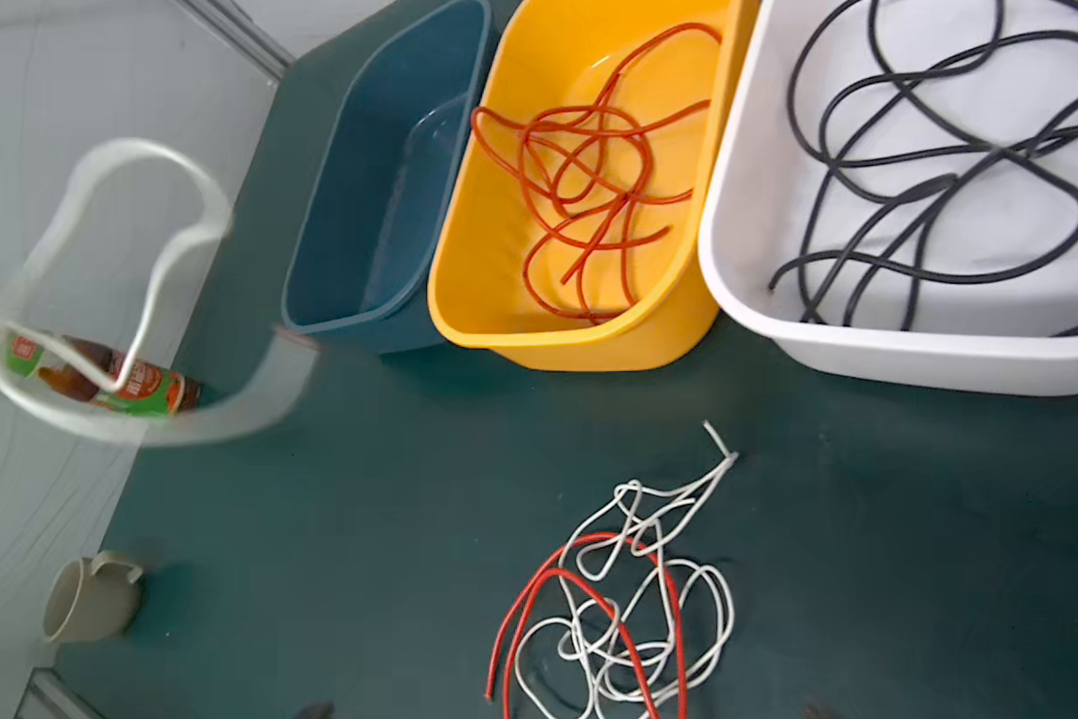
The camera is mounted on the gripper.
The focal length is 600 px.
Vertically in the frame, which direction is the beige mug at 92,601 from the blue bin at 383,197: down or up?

down

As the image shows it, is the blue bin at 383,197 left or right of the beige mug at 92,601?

right

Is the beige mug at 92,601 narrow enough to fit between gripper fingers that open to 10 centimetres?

yes

